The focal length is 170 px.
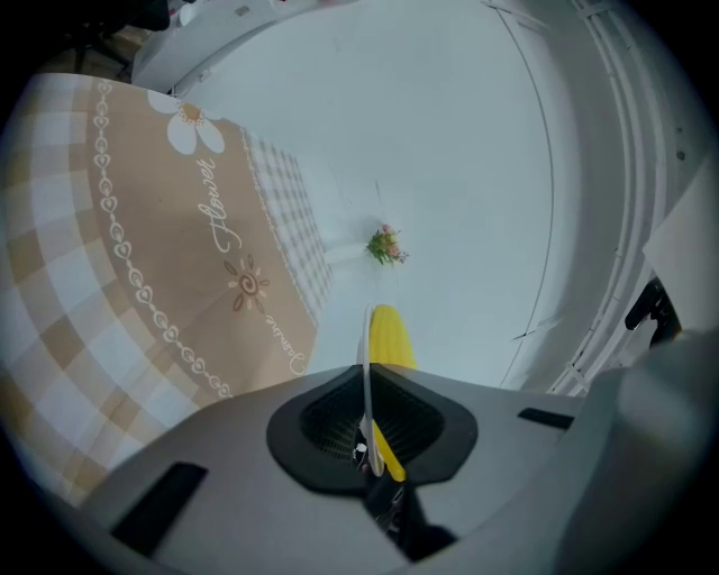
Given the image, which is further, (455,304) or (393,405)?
(455,304)

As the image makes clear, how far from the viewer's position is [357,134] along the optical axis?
1.900ft

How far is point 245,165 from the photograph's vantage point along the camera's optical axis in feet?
0.97

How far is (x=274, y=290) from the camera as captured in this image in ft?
1.17

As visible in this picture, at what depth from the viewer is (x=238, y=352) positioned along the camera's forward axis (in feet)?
0.72

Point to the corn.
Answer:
[390, 336]

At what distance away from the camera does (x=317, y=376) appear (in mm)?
86

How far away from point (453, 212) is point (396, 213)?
28.4 centimetres

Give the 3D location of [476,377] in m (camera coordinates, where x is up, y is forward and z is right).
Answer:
(-0.911, 1.350, 1.128)

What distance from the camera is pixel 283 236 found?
43.9 centimetres

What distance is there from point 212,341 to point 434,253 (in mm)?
882

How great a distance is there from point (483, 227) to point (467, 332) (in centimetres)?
72.2

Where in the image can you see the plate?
(365,348)

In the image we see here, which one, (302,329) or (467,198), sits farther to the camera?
(467,198)

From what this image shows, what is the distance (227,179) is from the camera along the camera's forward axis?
0.24 m

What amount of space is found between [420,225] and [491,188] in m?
0.43

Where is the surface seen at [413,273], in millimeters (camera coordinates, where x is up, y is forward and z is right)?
(60, 861, 274)

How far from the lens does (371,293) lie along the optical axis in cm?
91.5

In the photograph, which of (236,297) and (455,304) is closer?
(236,297)
